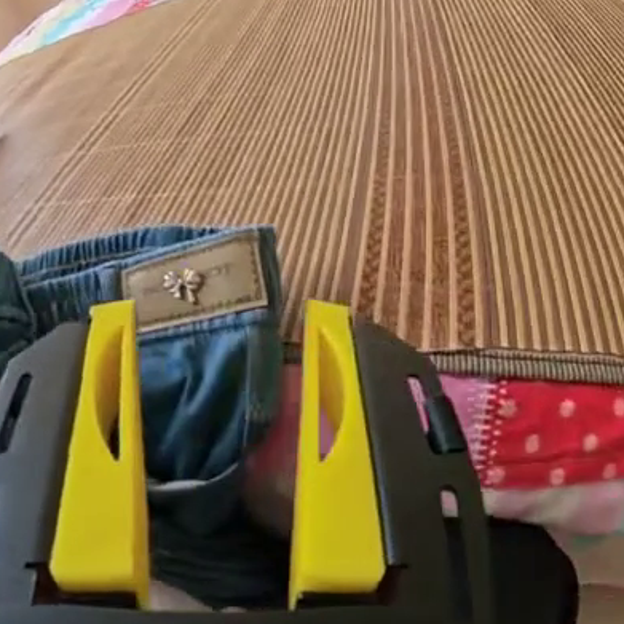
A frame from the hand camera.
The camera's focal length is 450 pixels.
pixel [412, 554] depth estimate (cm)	6.6
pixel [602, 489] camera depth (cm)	19.4
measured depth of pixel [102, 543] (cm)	5.8
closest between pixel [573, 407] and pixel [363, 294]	pixel [573, 407]
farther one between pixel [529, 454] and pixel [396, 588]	pixel [529, 454]
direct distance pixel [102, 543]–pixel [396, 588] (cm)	4.5
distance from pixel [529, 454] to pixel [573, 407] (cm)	3.3
